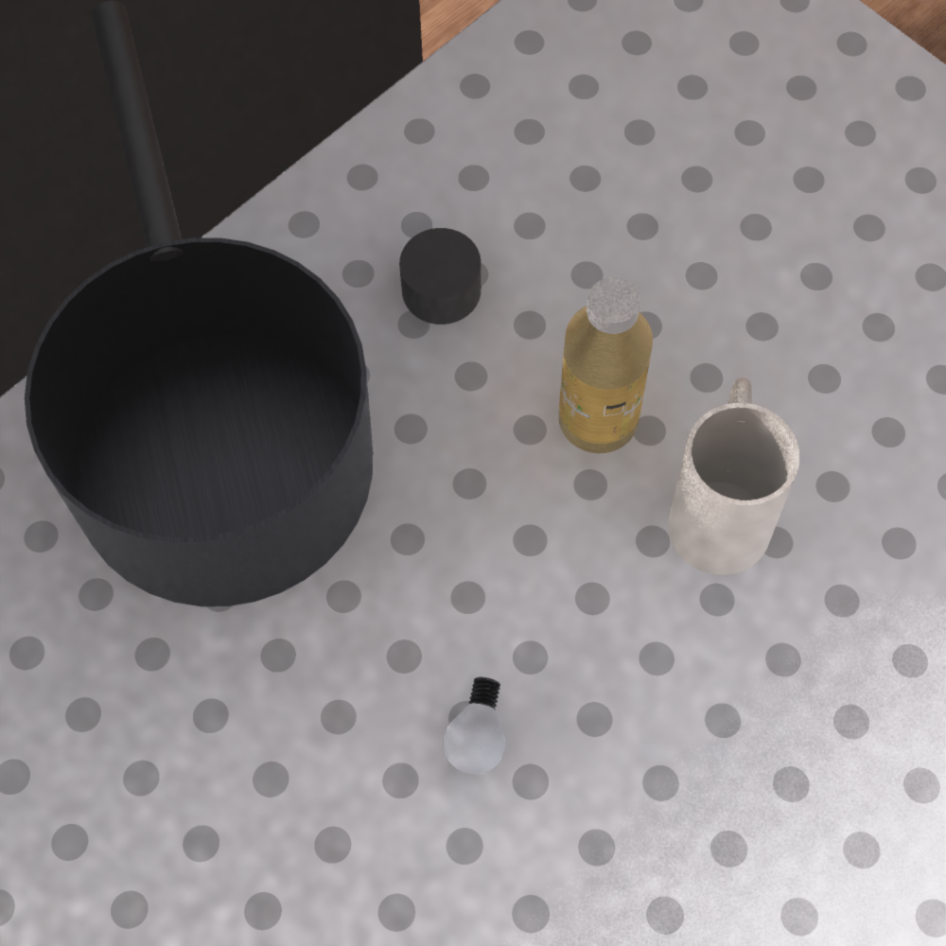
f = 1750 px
> i need the depth for the pot at (200, 395)
1. 1848 mm 2. 1147 mm
2. 1147 mm
> what is distance of the mug at (736, 469) to the camera
1. 679 mm 2. 419 mm 3. 1098 mm
3. 1098 mm
> hey which is further back, the bottle at (604, 368) or point (486, 113)
1. the bottle at (604, 368) 2. point (486, 113)
2. point (486, 113)
> What distance is the cylinder at (441, 275) from the camera at?
1. 2221 mm 2. 8322 mm 3. 1147 mm 4. 4299 mm
3. 1147 mm
> How far does point (522, 69) lie from the point of view of this shot?
1. 318 mm 2. 1257 mm 3. 2499 mm 4. 632 mm
2. 1257 mm
> Does point (27, 536) fall at a range of less than 2000 mm from the camera?
1. Yes 2. No
1. Yes
